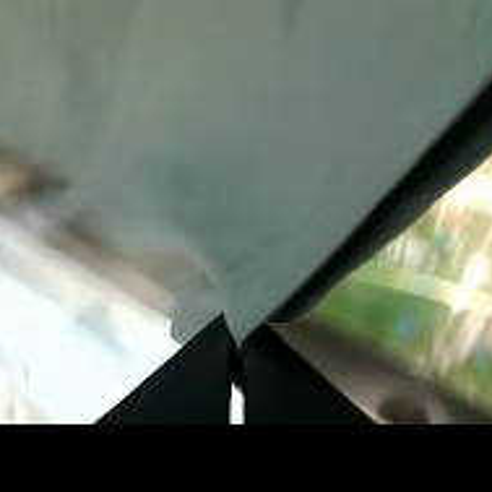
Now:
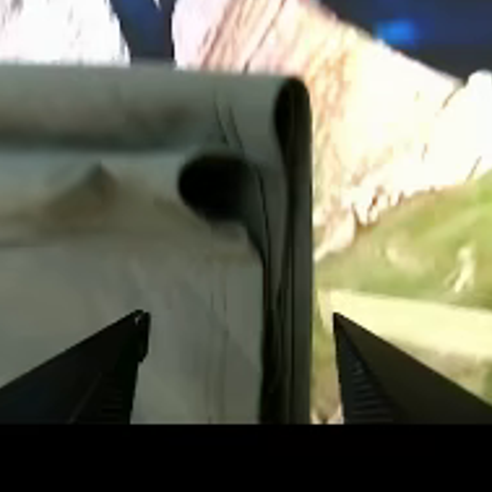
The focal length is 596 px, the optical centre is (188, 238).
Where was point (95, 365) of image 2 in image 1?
on the gripper
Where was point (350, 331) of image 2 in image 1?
on the gripper
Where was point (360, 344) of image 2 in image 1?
on the gripper
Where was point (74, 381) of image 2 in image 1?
on the gripper
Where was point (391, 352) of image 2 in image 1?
on the gripper
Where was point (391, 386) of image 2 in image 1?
on the gripper
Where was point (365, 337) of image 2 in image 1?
on the gripper
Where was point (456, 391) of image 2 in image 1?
on the gripper
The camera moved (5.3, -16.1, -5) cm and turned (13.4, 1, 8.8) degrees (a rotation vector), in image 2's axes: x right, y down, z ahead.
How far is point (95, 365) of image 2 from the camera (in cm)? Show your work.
Same point in image 1: it moves with the camera, so can't triangulate
Depth by eye: about 12.8 cm
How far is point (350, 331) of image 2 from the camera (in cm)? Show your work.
Same point in image 1: it moves with the camera, so can't triangulate
Depth by eye: about 15.0 cm
